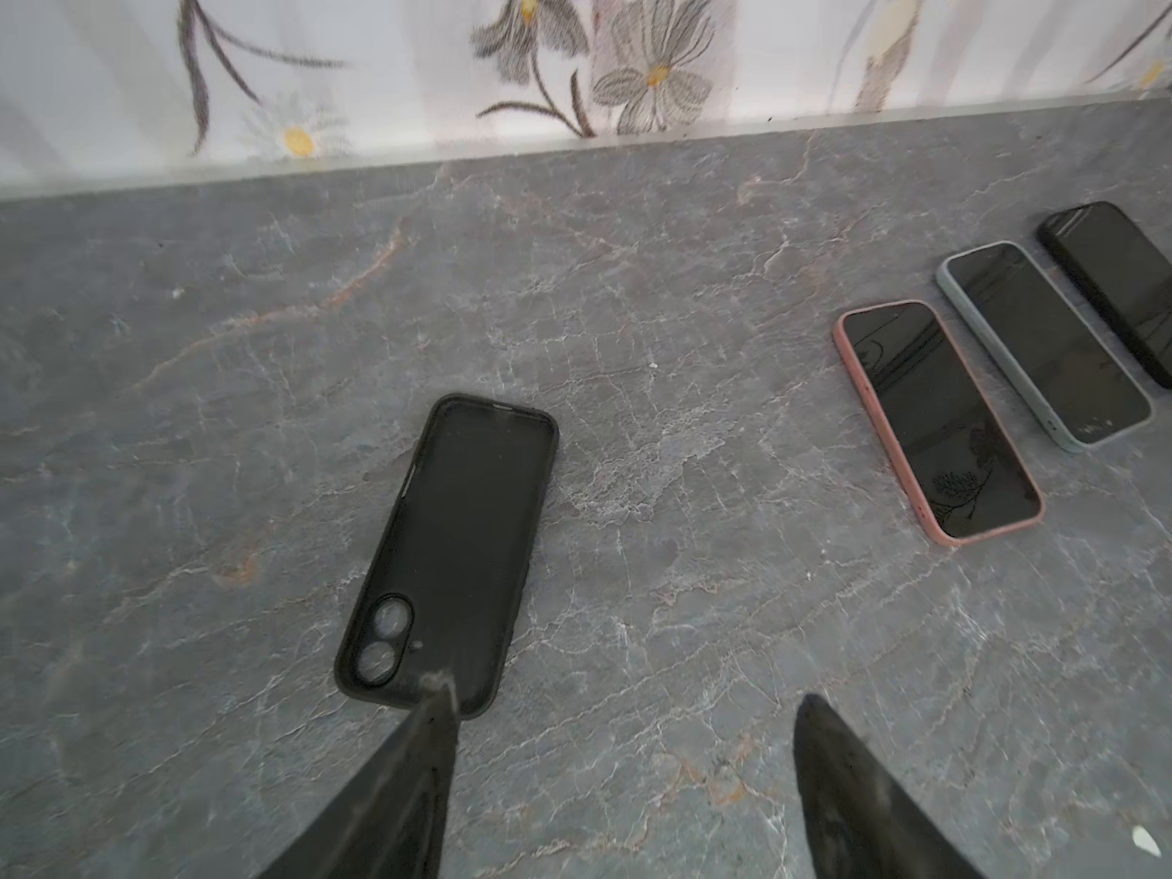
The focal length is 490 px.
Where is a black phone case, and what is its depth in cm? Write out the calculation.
Location: (468, 645)
Opposite edges: (381, 536), (526, 576)
Size in pixels = √((526 - 381)² + (576 - 536)²) = 150 px
Physical size ≈ 7.8 cm
Distance from the camera = focal length × physical size / size in pixels = 490 × 7.8 / 150 = 25.5 cm
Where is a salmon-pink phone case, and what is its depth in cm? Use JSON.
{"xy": [941, 538], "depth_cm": 27.5}
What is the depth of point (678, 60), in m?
0.400
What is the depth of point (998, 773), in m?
0.235
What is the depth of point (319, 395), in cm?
28.8
